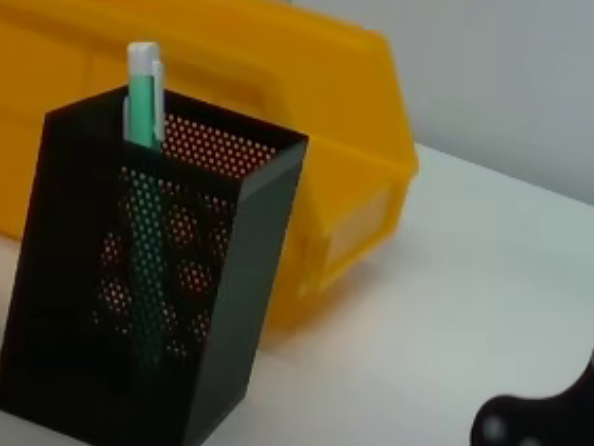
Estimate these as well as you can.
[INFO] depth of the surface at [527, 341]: 637 mm
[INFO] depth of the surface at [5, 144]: 587 mm
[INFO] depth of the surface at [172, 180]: 418 mm
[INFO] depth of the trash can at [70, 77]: 561 mm
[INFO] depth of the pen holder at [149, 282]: 432 mm
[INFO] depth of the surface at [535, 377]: 598 mm
